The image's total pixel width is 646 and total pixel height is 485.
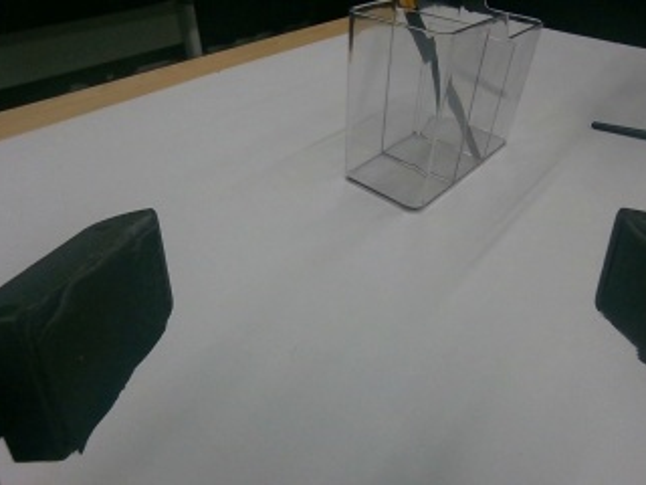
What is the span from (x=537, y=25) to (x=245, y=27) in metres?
2.14

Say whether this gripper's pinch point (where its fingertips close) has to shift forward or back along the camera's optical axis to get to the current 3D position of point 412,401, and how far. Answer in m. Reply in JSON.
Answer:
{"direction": "forward", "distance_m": 0.055}

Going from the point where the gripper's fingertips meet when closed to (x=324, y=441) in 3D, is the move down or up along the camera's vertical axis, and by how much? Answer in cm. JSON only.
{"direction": "down", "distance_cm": 6.4}

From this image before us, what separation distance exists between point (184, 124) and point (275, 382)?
0.789ft

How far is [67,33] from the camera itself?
1.55 metres

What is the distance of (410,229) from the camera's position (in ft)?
0.81

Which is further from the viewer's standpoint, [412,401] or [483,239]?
[483,239]

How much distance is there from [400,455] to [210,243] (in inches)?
5.63

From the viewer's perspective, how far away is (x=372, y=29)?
215mm

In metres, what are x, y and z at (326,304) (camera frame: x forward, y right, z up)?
(0.204, 0.002, -0.029)

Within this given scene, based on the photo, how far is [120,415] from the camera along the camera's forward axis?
16.5 centimetres

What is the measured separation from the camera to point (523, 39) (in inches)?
9.99

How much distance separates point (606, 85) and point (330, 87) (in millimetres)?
278

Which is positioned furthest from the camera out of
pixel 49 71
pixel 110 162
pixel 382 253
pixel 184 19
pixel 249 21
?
pixel 249 21

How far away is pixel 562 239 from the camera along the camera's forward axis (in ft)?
0.78

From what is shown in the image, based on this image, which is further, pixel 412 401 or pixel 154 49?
pixel 154 49

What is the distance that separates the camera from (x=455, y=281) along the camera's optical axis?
21.4 cm

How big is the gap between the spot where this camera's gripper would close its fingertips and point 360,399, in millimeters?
78

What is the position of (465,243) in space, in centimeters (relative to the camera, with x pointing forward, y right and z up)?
(23.6, 7.9, -0.1)

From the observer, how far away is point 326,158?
0.999 feet

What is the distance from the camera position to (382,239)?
23.9 centimetres

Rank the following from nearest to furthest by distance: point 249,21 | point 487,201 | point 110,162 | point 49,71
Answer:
point 487,201 < point 110,162 < point 49,71 < point 249,21

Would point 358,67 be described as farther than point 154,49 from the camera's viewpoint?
No

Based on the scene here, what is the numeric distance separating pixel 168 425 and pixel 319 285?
88 mm

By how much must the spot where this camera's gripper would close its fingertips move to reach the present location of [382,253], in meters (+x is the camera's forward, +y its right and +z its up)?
(0.119, 0.014, 0.001)

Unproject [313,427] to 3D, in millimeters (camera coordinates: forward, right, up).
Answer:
(160, -3, -67)

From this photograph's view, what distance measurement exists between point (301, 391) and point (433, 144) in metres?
0.14
